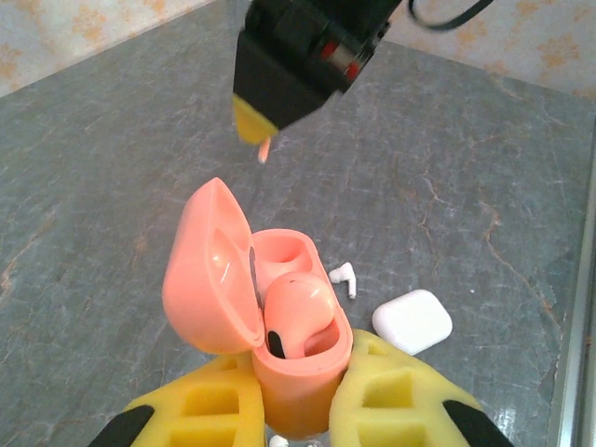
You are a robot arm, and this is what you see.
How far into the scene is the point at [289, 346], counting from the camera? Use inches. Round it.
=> 3in
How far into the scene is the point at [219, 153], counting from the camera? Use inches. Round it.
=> 17in
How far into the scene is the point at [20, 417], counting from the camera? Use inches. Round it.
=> 10in
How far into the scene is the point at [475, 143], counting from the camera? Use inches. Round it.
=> 18in
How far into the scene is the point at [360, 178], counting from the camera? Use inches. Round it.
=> 16in
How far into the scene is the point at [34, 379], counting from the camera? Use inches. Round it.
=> 10in
